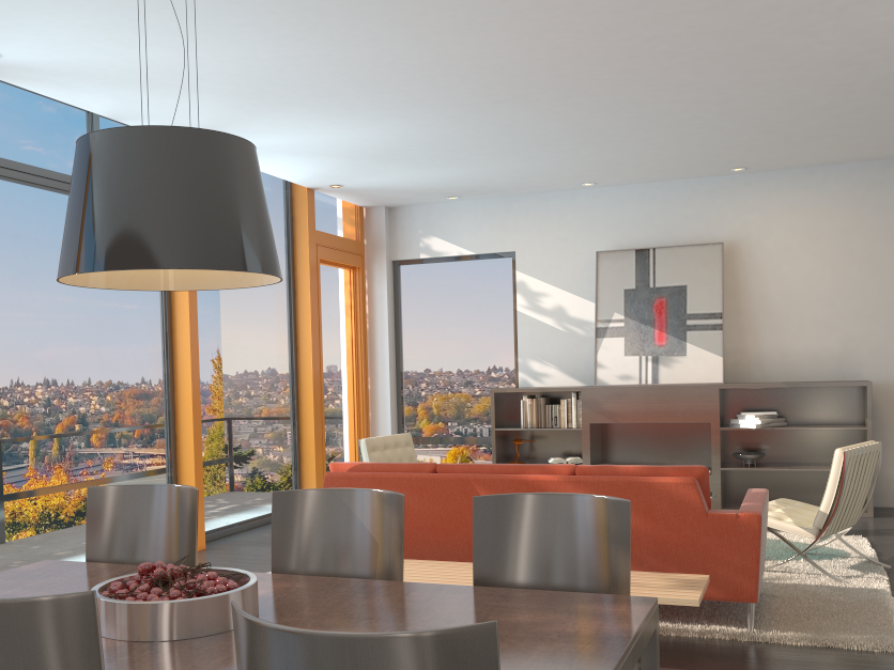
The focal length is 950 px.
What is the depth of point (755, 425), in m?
8.558
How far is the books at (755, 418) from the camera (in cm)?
857.5
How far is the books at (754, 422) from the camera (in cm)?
857.6
